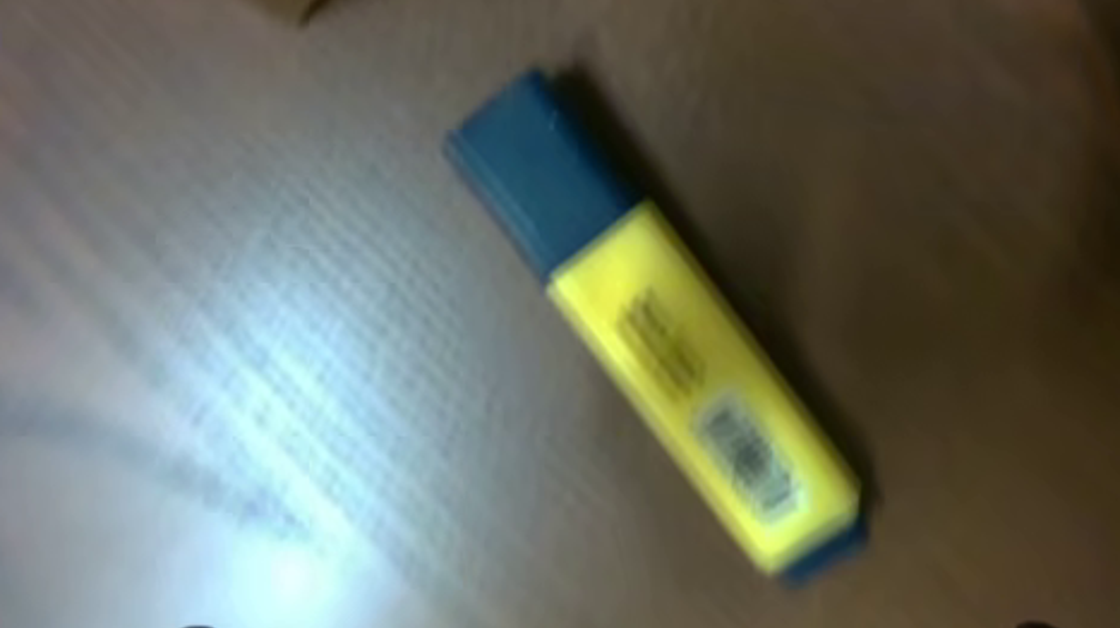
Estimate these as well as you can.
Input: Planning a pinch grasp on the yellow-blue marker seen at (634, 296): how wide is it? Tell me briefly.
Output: About 27mm across.
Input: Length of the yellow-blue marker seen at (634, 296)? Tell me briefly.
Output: That's around 118mm.
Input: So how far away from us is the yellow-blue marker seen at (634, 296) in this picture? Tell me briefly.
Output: It's 154mm away.
